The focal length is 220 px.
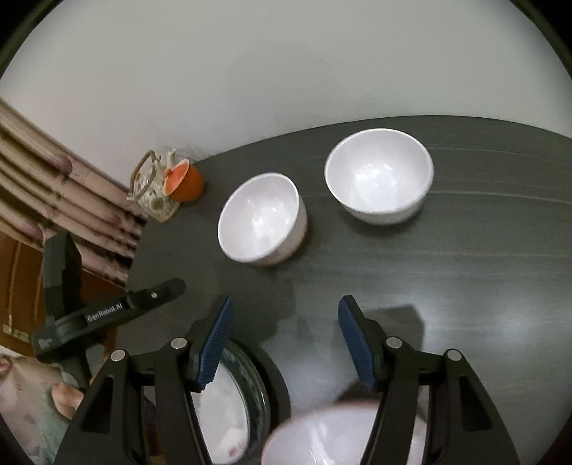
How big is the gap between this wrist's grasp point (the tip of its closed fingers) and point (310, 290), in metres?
0.13

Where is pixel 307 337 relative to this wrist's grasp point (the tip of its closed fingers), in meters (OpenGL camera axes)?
(0.023, -0.070, -0.104)

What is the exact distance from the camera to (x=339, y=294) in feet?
0.77

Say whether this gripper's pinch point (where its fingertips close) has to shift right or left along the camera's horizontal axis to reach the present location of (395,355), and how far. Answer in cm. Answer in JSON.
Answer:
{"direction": "right", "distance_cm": 3.9}

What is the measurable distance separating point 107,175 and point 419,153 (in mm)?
1079

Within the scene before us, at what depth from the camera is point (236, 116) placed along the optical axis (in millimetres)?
376

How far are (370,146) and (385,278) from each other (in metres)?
0.15

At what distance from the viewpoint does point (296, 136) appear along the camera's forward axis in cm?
37.9

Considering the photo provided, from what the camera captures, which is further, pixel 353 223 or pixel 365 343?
pixel 353 223

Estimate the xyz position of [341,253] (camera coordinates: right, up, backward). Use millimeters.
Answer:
(64, -12, -253)

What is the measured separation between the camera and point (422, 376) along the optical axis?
0.200 ft

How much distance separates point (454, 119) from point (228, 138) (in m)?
0.45

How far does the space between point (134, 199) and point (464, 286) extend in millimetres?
649

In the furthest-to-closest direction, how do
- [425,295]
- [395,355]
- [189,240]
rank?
[189,240] → [425,295] → [395,355]

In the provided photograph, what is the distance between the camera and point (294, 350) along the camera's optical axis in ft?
0.77

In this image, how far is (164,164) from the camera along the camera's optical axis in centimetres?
44.6

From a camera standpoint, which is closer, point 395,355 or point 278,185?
point 395,355

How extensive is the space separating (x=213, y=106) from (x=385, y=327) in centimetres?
45.3

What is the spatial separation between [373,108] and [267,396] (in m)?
0.43

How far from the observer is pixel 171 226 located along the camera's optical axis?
0.48m

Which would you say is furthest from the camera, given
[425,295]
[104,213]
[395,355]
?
[104,213]

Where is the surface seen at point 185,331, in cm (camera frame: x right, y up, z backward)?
(-17.1, -14.9, -32.8)

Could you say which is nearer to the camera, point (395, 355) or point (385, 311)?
point (395, 355)

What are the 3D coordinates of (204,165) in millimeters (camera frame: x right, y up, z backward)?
(-207, 195, -509)

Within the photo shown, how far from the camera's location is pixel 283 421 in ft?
0.66

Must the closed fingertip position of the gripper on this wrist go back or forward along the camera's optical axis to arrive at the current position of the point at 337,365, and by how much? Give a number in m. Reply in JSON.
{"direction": "forward", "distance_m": 0.076}

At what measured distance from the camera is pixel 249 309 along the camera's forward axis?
285 mm
